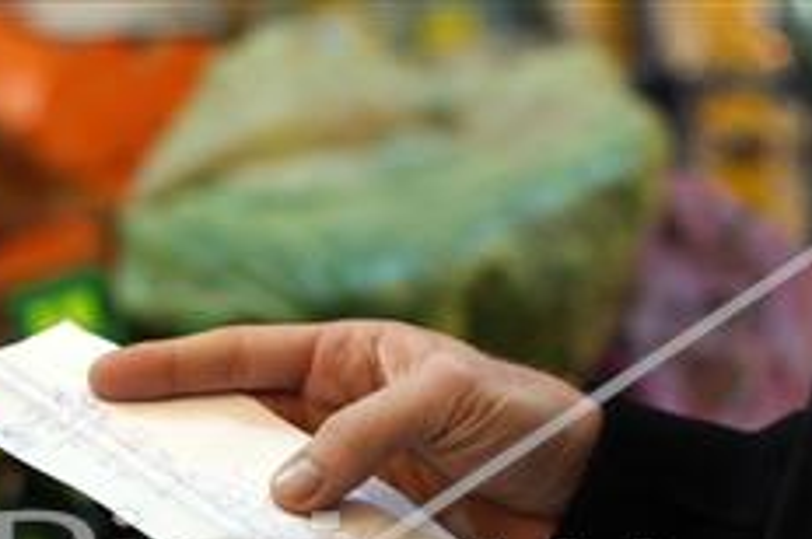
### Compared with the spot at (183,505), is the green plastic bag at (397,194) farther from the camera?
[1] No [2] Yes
2

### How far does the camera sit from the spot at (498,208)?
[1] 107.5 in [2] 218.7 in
1

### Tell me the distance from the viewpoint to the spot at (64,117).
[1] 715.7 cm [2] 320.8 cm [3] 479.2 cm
2

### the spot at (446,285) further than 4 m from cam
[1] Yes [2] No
2

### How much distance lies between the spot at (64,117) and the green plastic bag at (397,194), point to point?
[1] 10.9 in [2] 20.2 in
2

